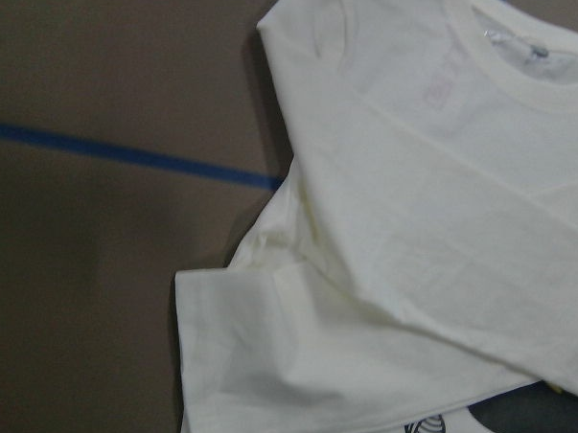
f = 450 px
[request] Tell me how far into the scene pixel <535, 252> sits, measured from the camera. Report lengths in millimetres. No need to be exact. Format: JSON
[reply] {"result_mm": 354}
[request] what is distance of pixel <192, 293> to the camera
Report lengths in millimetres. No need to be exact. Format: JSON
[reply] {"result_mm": 278}
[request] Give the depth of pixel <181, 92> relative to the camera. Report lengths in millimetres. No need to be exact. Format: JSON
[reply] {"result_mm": 298}
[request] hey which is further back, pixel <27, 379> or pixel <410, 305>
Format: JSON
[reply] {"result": "pixel <410, 305>"}
